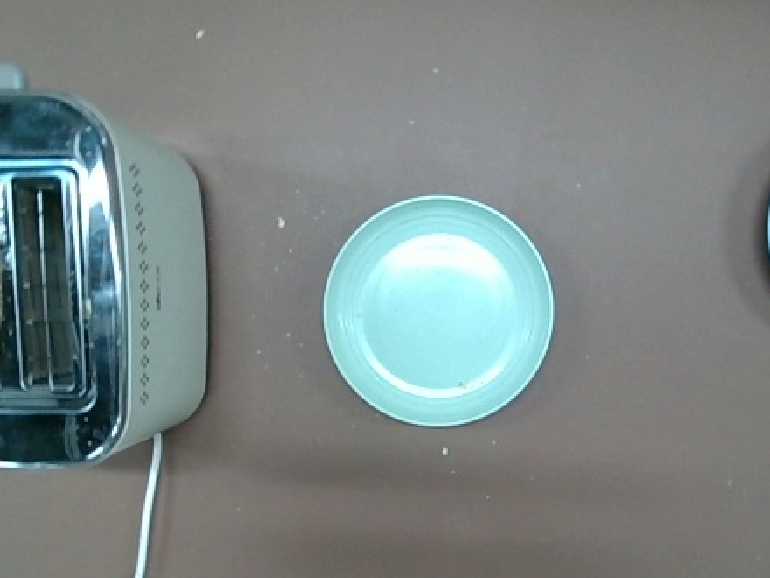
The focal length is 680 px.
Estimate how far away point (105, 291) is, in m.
0.439
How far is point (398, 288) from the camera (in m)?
0.600
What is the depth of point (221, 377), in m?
0.627
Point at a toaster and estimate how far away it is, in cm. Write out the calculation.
Pixel: (91, 205)
Edge pixels: (38, 93), (70, 465)
Span in pixels = √((70 - 38)² + (465 - 93)²) = 373 px
Real span ≈ 24.1 cm
Distance from the camera = focal length · real span / span in pixels = 680 · 24.1 / 373 = 43.9 cm
